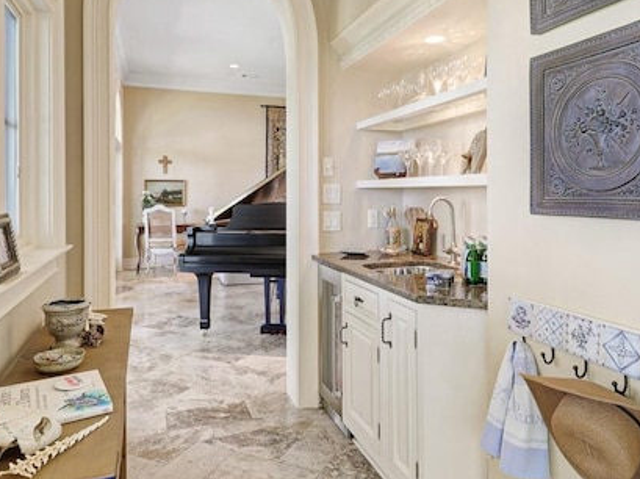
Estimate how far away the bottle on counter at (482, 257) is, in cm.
200.2
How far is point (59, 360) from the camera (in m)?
1.35
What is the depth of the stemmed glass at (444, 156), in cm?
264.6
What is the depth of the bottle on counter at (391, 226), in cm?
296.5
